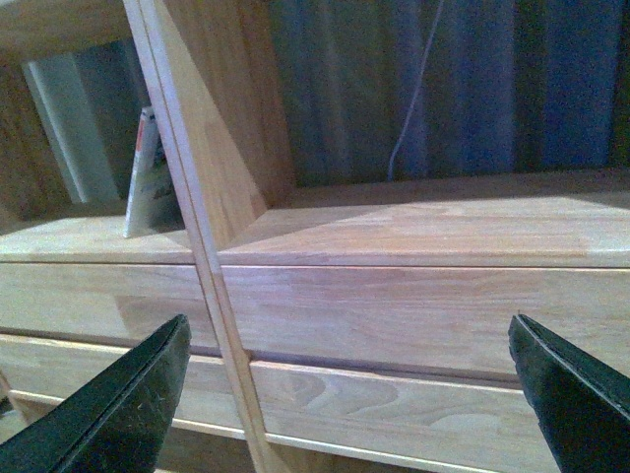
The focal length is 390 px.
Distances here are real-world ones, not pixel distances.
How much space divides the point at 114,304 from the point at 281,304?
0.920 ft

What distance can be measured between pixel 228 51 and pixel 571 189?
0.494m

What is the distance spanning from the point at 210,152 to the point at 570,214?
0.427 m

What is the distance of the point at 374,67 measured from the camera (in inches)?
27.47

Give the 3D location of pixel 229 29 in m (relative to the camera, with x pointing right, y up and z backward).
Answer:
(-0.114, 0.286, -0.526)

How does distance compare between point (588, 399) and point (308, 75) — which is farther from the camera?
point (308, 75)

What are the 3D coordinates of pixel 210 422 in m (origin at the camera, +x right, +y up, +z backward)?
(-0.169, -0.295, -0.632)

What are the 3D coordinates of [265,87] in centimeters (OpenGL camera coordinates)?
(-7.9, 24.7, -62.9)

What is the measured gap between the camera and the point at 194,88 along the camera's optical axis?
454 millimetres

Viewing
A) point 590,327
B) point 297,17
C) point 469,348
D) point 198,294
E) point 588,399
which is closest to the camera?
point 588,399

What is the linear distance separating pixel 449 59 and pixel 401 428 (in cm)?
57.7

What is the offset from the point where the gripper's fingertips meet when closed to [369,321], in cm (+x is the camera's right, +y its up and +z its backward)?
(5.6, -7.2, -35.6)

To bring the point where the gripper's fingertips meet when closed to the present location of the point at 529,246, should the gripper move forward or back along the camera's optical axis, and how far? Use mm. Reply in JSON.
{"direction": "forward", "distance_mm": 280}

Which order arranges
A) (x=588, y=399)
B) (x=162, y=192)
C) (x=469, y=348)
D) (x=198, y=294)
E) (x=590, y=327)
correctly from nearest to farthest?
(x=588, y=399) < (x=590, y=327) < (x=469, y=348) < (x=198, y=294) < (x=162, y=192)

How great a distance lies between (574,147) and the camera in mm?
643

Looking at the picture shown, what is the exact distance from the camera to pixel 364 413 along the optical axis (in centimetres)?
52.0

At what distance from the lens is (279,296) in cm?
48.4

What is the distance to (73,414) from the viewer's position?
65 millimetres

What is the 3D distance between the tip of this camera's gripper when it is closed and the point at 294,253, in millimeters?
358

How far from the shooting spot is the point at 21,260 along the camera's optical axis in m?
0.622

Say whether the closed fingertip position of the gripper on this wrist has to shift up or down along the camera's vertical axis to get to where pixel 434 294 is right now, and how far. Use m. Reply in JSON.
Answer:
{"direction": "down", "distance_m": 0.035}

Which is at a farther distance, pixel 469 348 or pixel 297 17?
pixel 297 17

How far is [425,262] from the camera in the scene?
0.409 metres

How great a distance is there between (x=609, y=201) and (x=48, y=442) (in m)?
0.559

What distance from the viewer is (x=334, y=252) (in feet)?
1.448

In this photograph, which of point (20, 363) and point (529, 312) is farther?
point (20, 363)

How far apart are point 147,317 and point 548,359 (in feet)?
1.919
